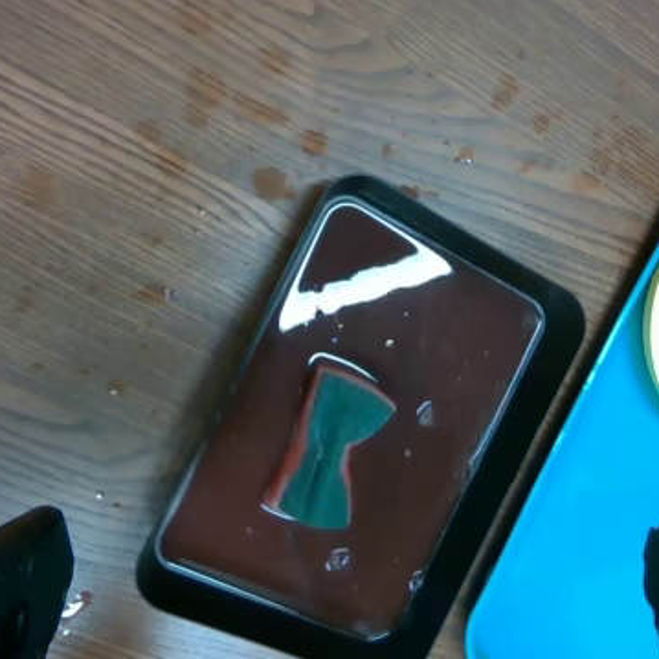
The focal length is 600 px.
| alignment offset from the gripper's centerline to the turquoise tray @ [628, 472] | Right: 8 inches and down: 8 inches. |
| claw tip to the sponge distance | 11 inches. |
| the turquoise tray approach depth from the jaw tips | 11 inches. |
